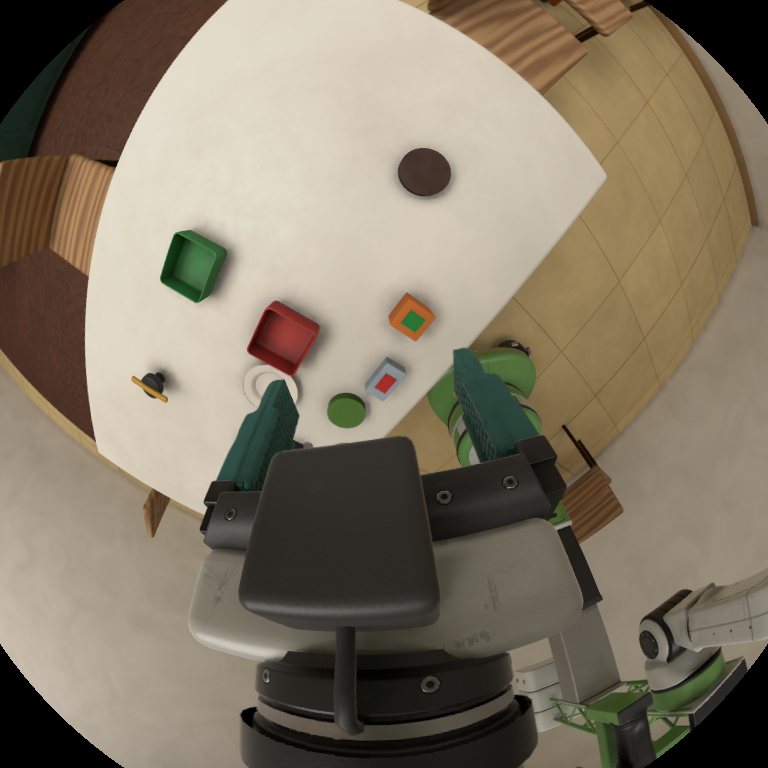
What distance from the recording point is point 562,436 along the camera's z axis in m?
1.825

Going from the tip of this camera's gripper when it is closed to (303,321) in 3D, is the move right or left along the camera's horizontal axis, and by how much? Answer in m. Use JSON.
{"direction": "left", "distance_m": 0.128}

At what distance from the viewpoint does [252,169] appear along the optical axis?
0.320 meters

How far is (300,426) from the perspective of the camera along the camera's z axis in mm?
609

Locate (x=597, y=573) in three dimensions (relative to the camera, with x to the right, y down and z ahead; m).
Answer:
(1.762, 1.564, 1.444)

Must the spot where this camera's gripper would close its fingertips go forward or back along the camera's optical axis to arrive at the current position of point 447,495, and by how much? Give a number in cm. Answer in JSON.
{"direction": "back", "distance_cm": 9.3}

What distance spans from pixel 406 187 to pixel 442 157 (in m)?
0.077

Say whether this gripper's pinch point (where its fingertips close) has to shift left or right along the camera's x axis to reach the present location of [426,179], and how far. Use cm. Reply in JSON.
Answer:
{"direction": "right", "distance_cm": 7.1}

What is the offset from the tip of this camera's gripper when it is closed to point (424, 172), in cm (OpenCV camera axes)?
(6.8, -31.7, 17.5)

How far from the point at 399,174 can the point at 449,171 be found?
0.254 feet

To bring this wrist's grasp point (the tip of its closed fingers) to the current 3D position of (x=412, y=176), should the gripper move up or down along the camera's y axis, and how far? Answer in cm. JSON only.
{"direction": "up", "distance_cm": 31.0}

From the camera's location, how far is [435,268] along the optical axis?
0.438m

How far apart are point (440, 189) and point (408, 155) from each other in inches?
2.87

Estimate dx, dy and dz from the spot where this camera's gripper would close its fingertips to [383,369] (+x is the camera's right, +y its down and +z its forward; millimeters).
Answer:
(7, -27, 350)

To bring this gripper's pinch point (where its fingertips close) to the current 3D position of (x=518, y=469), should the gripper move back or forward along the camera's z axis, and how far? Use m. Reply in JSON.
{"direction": "back", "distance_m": 0.091}

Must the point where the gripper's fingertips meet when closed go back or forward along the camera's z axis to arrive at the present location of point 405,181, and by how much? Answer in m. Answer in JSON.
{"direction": "forward", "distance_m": 0.182}

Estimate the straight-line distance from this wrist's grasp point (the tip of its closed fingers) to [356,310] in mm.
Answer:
342

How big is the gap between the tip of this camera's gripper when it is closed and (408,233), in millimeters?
349

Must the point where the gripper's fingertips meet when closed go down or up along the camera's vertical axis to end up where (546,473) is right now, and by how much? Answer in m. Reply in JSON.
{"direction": "down", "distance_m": 0.028}

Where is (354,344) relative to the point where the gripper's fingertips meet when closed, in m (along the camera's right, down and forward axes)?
(-0.047, -0.073, 0.350)
